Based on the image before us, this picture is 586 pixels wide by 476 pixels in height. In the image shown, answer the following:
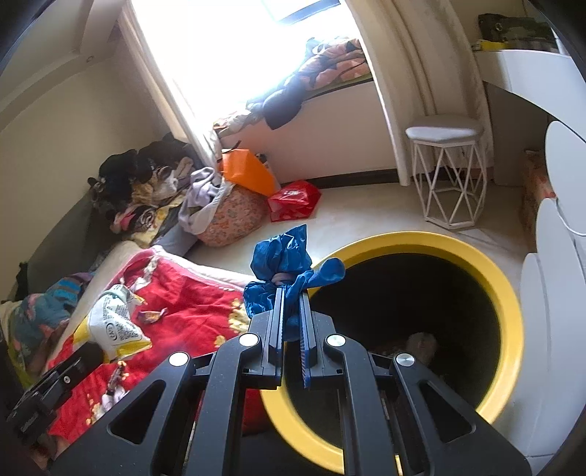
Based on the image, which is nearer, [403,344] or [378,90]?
[403,344]

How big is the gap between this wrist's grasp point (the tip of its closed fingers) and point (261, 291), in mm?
20

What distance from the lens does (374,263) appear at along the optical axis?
27.7 centimetres

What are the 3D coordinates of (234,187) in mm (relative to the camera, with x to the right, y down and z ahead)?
(-378, -356, 1428)

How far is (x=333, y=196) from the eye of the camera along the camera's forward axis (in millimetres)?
1470

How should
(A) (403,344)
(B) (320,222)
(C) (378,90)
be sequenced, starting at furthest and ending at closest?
(B) (320,222), (C) (378,90), (A) (403,344)

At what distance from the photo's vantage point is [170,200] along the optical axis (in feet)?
5.316

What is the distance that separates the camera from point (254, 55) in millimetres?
1374

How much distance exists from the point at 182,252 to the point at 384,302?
1.710 metres

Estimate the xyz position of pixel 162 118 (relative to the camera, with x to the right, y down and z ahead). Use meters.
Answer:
(-1.375, -1.303, 1.845)

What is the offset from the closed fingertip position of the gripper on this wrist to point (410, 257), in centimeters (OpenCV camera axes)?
(14.8, -1.6, 12.4)

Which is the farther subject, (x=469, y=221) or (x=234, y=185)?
(x=234, y=185)

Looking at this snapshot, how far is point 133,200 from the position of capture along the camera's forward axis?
4.676ft

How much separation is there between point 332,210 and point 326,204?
101 mm

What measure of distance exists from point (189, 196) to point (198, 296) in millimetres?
1275

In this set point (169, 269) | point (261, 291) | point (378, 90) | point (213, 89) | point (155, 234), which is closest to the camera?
point (261, 291)

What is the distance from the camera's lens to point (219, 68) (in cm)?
159.3

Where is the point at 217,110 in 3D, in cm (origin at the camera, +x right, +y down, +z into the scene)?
(-69.7, -122.2, 175.7)

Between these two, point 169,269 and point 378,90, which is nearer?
point 169,269

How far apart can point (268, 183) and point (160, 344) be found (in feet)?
4.489

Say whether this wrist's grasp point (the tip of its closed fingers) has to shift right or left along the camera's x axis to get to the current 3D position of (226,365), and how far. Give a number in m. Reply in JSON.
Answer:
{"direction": "left", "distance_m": 0.022}

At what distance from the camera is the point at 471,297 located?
0.189 meters

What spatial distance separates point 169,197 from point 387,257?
1.781 meters

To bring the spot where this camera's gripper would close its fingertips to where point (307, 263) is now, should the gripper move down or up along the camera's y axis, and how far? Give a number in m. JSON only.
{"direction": "up", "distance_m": 0.023}

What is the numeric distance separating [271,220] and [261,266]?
143.9cm

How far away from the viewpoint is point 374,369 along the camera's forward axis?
0.065m

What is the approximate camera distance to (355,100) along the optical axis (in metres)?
1.020
